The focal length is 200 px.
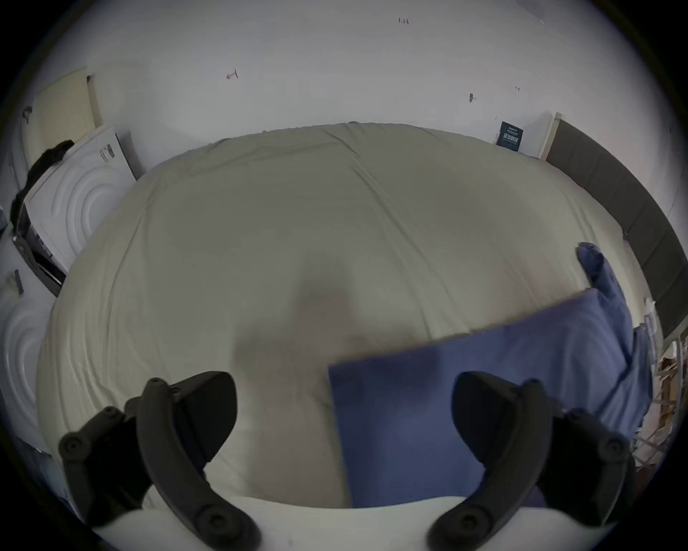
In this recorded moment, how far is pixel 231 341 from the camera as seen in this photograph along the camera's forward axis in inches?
5.95

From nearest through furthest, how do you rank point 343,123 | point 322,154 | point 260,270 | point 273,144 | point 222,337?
1. point 222,337
2. point 260,270
3. point 322,154
4. point 273,144
5. point 343,123

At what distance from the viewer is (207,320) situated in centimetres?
16.1

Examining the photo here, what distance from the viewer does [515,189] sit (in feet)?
1.082

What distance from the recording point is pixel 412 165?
34.6 centimetres

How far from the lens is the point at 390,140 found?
45.8 centimetres

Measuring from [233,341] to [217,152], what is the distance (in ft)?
2.024

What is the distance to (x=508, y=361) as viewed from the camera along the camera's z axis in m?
0.132

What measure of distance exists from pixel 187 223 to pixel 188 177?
0.261 m

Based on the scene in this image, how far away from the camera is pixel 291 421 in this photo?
117 mm

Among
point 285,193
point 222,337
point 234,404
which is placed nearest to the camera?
point 234,404

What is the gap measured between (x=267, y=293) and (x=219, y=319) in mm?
52

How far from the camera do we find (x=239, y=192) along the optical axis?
0.962 feet

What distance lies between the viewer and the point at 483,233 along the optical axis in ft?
0.749

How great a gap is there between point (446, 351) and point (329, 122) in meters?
0.864

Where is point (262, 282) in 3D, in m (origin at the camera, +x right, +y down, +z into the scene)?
(-0.079, 0.005, 0.186)

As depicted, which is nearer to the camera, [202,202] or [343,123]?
[202,202]

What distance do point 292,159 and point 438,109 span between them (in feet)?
2.422

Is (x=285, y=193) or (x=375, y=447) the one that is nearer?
(x=375, y=447)

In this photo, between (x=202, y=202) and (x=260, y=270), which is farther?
(x=202, y=202)

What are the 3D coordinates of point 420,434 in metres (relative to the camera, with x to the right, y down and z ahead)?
(0.053, 0.110, 0.108)

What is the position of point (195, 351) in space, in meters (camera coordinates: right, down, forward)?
(-0.133, 0.067, 0.143)

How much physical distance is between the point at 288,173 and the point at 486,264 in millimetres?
335
